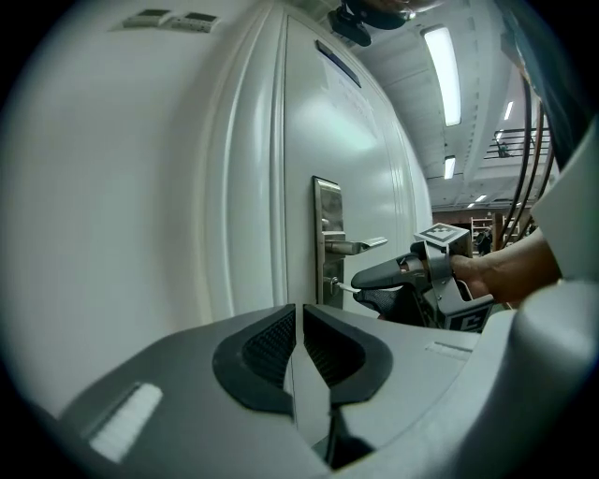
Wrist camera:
Query: Of the two, pixel (341, 326) and the key at (343, 286), which one is farther back? Reply in plain English.
Result: In this photo, of pixel (341, 326) and the key at (343, 286), the more distant one is the key at (343, 286).
Query: Calculate the distance from pixel (341, 326) to the key at (343, 286). Reply in plain English.
Result: The distance from pixel (341, 326) to the key at (343, 286) is 20.4 cm.
Query: Which is nearest the camera out of pixel (265, 256) and pixel (251, 316)? Reply in plain English.
Result: In this photo, of pixel (265, 256) and pixel (251, 316), the one closer to the camera is pixel (251, 316).
Query: Next: pixel (242, 228) or pixel (267, 216), which is closer to the camera? Reply in plain English.
Result: Weighing pixel (242, 228) against pixel (267, 216) for camera distance, the nearer is pixel (242, 228).
